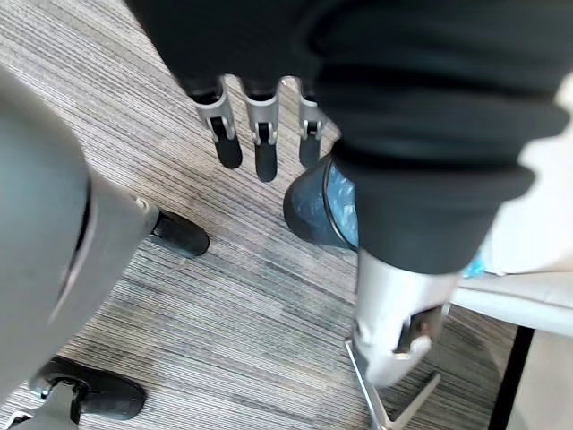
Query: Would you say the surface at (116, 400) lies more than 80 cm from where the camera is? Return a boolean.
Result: False
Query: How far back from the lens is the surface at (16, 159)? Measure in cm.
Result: 9.5 cm
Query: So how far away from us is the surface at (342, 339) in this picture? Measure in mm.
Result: 650 mm
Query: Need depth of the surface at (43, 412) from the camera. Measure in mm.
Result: 322 mm
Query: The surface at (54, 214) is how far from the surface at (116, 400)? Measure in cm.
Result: 50.4 cm
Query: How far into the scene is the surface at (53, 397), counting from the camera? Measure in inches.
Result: 14.6 in
